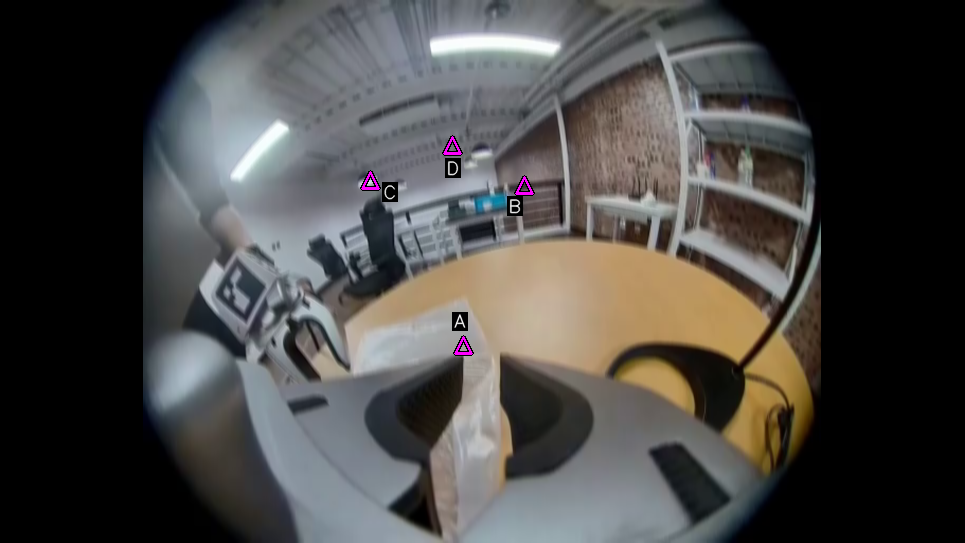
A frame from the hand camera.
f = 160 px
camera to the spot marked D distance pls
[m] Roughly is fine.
4.2 m
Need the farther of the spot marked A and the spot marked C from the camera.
The spot marked C
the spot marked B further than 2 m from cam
Yep
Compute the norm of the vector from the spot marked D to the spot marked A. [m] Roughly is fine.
5.8 m
